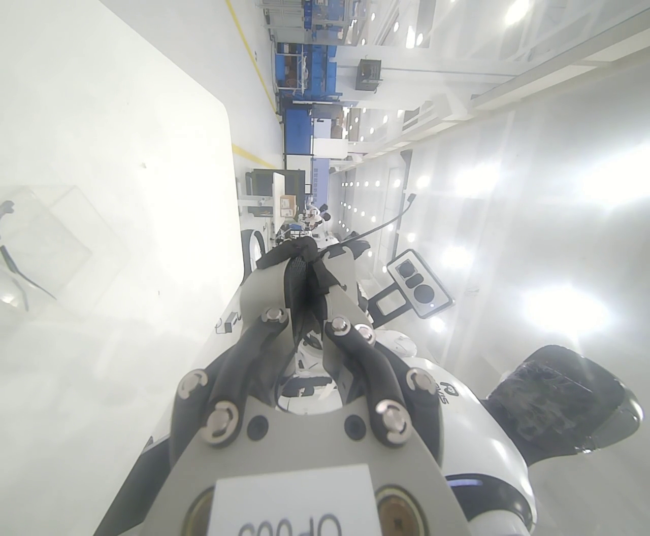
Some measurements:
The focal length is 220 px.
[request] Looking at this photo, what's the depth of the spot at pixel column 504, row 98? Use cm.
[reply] 403.2
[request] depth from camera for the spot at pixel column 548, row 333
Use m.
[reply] 3.410
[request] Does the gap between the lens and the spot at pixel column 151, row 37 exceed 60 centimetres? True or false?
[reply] True.
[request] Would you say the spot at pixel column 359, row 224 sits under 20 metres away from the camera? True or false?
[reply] True.
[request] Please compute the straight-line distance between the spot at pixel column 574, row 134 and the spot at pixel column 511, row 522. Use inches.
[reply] 198.7
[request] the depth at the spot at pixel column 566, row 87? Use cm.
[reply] 336.2
